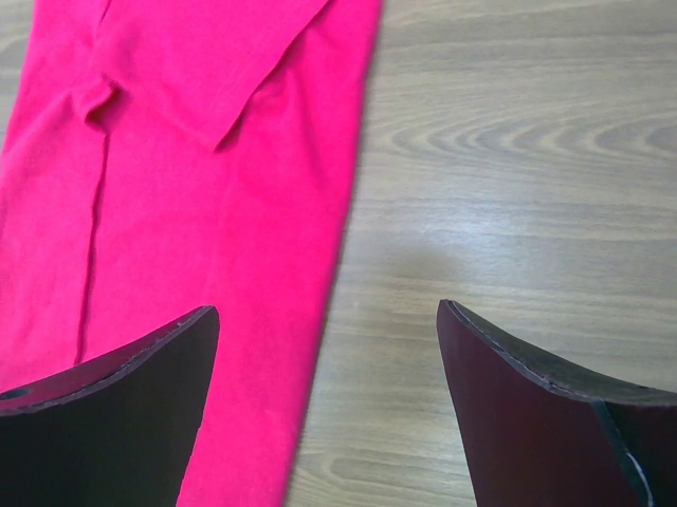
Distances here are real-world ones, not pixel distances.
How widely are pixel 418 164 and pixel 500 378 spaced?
0.627ft

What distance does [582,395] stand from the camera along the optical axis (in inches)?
2.59

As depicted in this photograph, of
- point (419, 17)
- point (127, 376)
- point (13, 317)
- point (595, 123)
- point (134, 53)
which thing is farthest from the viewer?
point (13, 317)

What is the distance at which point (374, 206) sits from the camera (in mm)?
267

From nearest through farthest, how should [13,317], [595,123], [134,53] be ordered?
[595,123]
[134,53]
[13,317]

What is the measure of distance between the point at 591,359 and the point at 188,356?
0.739ft

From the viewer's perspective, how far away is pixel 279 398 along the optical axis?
0.908 ft

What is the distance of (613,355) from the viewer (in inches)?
9.31

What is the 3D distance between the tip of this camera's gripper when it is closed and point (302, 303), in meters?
0.127

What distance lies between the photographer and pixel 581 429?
6.0 centimetres

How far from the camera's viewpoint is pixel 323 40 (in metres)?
0.269

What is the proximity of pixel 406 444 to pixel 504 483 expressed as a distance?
18.5 cm

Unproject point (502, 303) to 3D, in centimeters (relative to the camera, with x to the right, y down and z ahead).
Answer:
(9.7, 2.8, 25.0)

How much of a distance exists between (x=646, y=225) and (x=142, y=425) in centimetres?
26.5

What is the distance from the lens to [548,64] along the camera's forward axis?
24.5cm

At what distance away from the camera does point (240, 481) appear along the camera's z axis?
0.281 meters

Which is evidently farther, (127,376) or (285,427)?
(285,427)

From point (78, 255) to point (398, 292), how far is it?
0.238m

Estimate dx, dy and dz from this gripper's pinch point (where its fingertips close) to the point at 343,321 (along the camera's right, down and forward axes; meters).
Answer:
(0.007, 0.023, 0.122)

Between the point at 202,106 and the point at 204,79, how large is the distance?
0.061 ft

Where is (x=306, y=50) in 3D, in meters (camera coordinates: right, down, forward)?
(-0.022, -0.135, 0.271)

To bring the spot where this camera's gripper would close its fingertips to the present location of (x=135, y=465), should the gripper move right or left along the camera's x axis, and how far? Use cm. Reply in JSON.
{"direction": "left", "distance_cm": 3.9}

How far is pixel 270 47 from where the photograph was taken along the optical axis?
27.2 cm

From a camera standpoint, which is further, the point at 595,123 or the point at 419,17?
the point at 419,17

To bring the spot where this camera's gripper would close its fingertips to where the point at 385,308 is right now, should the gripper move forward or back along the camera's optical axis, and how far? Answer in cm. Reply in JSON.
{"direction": "forward", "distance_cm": 11.6}

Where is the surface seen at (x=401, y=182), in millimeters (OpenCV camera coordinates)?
(38, -47, 263)

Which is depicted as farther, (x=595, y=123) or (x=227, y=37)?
(x=227, y=37)
